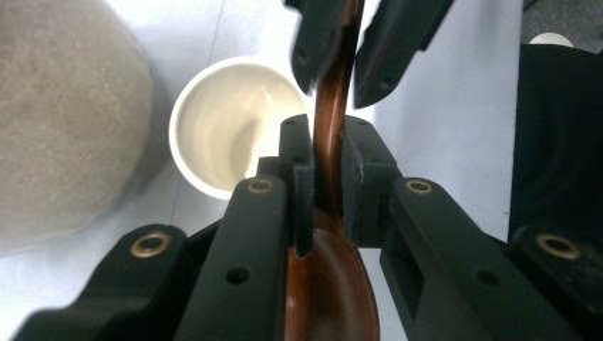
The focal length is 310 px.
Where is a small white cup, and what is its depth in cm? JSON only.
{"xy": [242, 95], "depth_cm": 15.2}
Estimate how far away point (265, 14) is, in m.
0.216
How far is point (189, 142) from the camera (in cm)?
13.7
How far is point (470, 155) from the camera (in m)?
0.186
